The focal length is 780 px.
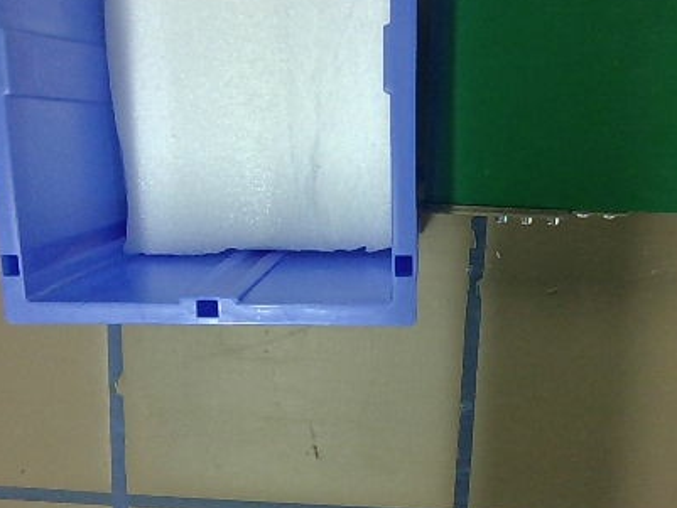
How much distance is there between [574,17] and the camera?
40.8 centimetres

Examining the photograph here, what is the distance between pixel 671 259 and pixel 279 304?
0.268 metres

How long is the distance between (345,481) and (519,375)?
0.142 metres

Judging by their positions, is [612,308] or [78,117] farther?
[612,308]

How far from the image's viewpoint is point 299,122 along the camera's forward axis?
46.9cm

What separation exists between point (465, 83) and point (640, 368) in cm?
23.0

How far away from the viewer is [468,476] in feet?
1.740

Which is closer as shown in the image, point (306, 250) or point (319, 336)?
point (306, 250)

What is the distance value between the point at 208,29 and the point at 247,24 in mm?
23

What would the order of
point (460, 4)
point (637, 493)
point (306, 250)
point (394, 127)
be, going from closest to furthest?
point (394, 127)
point (460, 4)
point (306, 250)
point (637, 493)

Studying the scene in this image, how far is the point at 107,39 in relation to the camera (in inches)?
18.67

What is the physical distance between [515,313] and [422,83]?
17.2 cm

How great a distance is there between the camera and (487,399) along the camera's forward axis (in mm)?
520

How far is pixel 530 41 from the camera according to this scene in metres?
0.412

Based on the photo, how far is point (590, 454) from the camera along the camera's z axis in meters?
0.519

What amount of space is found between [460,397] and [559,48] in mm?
237

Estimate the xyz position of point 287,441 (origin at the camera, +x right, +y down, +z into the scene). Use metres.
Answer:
(-0.035, 0.130, 0.540)

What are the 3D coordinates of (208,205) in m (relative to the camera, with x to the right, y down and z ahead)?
(-0.078, -0.029, 0.483)

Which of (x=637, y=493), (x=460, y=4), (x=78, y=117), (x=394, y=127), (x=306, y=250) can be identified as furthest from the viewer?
(x=637, y=493)

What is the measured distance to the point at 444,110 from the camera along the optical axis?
0.423m

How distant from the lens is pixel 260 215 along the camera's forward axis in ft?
1.577

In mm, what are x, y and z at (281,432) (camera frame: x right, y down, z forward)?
(-39, 123, 540)

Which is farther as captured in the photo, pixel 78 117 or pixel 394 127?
pixel 78 117
